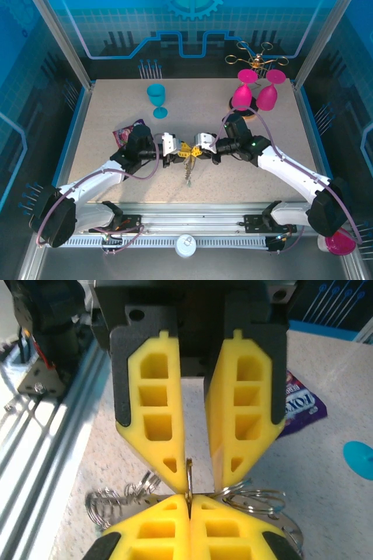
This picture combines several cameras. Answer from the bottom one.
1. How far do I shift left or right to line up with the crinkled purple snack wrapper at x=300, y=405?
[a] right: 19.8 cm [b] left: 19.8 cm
a
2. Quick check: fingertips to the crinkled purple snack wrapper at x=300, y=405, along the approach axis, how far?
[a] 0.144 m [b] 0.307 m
b
